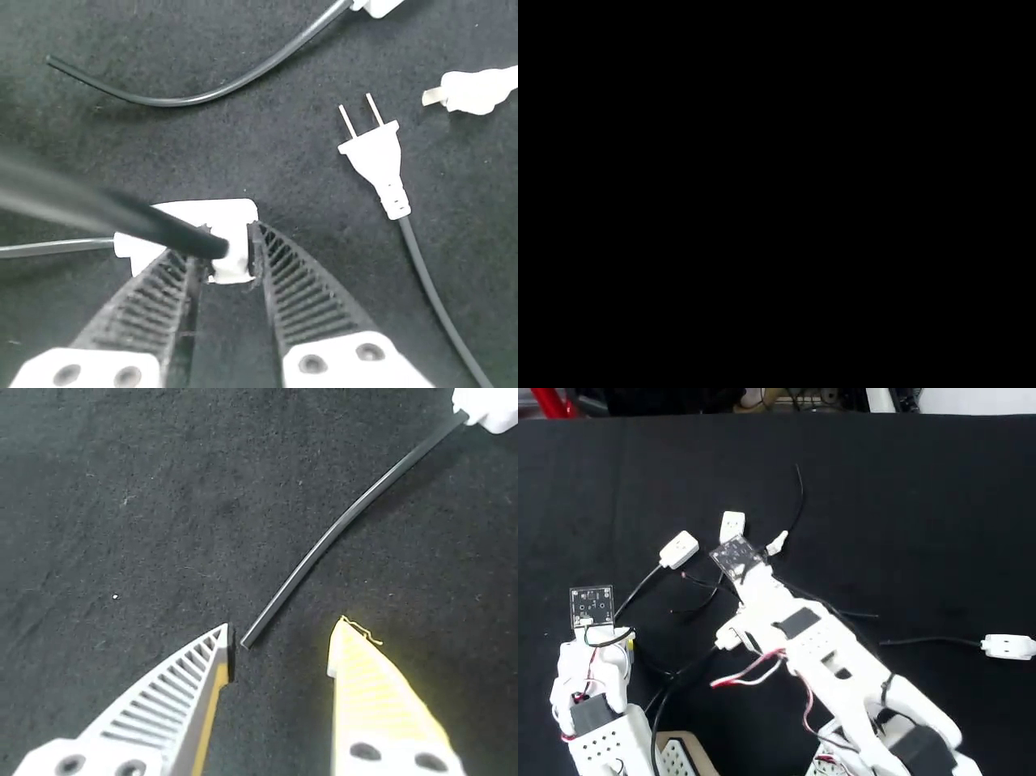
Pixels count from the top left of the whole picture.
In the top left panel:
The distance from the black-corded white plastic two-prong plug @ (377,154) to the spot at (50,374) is 13.4 centimetres.
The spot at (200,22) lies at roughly 16.0 centimetres from the camera.
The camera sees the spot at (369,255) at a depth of 16.0 centimetres.
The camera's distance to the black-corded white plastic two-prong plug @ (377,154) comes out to 15.6 centimetres.
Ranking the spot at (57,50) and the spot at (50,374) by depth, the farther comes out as the spot at (57,50).
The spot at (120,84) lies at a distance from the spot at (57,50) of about 3.1 centimetres.
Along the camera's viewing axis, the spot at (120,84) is 16.0 centimetres out.
